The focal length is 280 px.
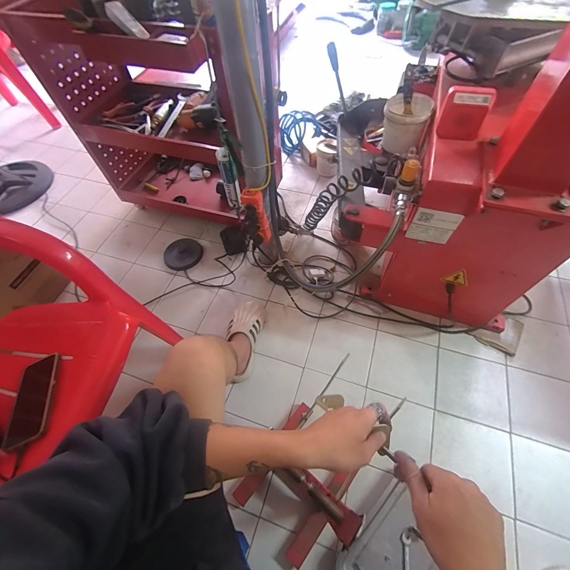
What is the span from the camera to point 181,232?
138.0cm

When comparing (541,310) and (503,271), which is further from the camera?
(541,310)

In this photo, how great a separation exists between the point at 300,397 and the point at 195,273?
692mm

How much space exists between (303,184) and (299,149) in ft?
0.89

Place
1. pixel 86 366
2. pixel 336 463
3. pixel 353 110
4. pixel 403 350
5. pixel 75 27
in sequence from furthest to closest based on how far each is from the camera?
pixel 353 110
pixel 403 350
pixel 75 27
pixel 86 366
pixel 336 463

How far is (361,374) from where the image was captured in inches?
36.73

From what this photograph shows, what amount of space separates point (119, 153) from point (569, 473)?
2.05 m

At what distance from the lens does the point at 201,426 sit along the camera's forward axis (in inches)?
13.94

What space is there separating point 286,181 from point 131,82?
0.86 meters

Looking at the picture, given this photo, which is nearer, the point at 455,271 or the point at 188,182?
the point at 455,271

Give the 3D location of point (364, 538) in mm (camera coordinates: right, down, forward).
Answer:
(203, 645, 722)

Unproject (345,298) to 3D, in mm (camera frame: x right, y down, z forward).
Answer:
(233, 52, 1089)

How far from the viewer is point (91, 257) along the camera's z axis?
1347mm

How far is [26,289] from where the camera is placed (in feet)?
3.69

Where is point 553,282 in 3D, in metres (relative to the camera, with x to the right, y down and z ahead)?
(1.057, -0.009, 1.120)

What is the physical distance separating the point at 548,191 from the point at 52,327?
106.6 cm

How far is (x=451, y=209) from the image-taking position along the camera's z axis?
0.65m

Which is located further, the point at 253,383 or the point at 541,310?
the point at 541,310

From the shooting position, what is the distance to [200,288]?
45.67 inches

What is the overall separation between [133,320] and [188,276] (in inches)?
24.43

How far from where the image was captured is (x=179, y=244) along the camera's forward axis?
1.29 m

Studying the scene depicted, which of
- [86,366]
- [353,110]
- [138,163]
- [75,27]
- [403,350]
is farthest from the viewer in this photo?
[138,163]

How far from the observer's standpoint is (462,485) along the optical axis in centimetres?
30.8
